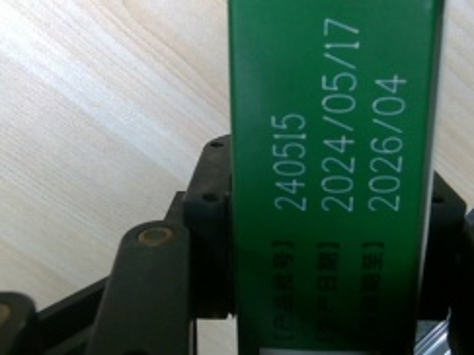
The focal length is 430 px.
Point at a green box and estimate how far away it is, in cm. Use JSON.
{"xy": [338, 0], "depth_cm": 5.8}
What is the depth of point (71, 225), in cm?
21.1
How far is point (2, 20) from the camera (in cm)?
18.6
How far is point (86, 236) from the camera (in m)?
0.213
